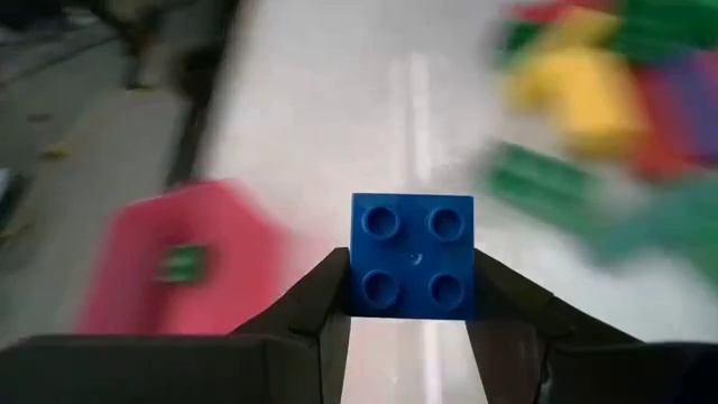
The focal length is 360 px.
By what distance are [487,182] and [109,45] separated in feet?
11.075

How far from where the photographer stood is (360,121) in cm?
31.8

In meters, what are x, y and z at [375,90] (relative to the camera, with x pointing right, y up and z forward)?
(0.012, 0.104, 0.326)

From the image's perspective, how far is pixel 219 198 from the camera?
278 mm

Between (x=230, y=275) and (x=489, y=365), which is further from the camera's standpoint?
(x=230, y=275)

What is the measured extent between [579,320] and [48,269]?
2417 millimetres

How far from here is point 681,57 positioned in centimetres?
21.6

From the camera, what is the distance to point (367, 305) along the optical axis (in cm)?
9.2

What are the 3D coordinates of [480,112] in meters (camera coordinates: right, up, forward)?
(0.090, 0.070, 0.274)

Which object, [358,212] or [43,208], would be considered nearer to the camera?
[358,212]

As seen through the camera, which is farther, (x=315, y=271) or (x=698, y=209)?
(x=698, y=209)

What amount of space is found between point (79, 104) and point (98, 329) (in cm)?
293.0

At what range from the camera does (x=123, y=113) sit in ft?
7.176

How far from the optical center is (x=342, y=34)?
37.8 centimetres

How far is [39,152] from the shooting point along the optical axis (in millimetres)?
2401

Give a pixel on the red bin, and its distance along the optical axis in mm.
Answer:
(181, 269), 303 mm

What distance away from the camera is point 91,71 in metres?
2.628

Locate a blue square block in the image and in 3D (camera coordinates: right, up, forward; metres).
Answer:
(412,257), at (0.013, -0.013, 0.093)

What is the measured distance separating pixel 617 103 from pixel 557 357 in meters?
0.206
